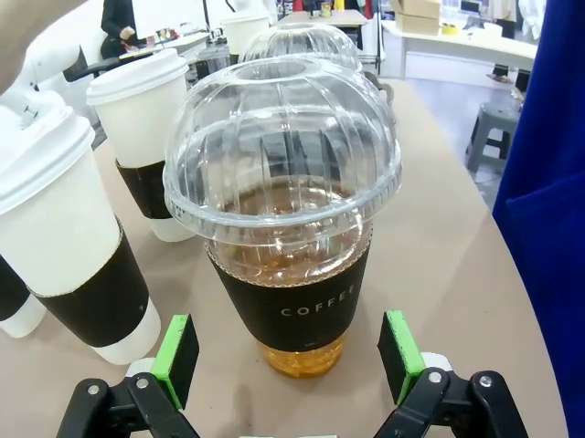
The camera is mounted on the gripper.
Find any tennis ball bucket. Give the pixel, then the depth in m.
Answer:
Not in frame
The dome-lidded iced coffee at column 284, row 229 is how far from the camera (m)?
Answer:
0.095
